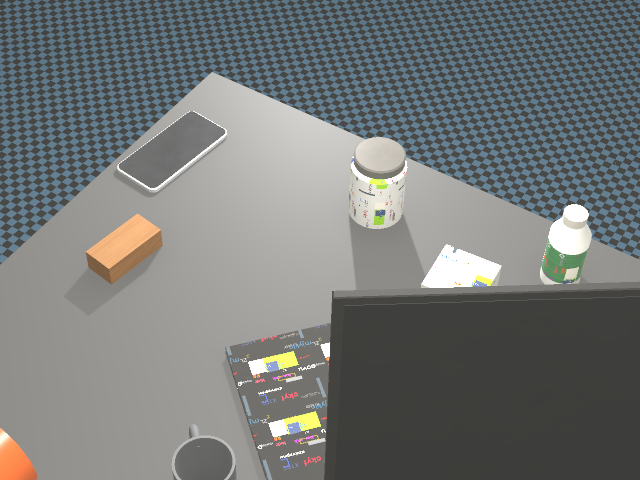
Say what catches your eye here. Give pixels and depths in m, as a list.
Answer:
- bottle (566,247): 1.459 m
- mug (203,458): 1.277 m

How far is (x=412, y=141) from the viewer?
2.790 m

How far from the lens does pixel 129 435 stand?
1359 millimetres

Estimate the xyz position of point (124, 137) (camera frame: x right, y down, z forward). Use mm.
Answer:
(-459, -241, 2779)

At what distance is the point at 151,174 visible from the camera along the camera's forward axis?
1.635 metres

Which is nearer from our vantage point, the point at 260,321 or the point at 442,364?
the point at 442,364

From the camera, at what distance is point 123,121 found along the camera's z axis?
281.6cm

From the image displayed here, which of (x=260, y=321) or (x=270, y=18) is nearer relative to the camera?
(x=260, y=321)

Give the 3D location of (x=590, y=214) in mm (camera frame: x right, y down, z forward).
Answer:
(604, -57, 2640)

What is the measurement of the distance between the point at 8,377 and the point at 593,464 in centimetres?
70.1

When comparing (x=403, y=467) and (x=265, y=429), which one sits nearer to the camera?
(x=403, y=467)

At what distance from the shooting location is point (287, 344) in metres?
1.440

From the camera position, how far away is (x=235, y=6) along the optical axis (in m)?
3.129

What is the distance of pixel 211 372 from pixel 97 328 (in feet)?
0.520

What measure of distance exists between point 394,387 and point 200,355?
499mm

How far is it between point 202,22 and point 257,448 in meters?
1.931

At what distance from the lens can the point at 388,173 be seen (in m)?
1.507

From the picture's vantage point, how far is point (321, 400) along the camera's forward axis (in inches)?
54.57
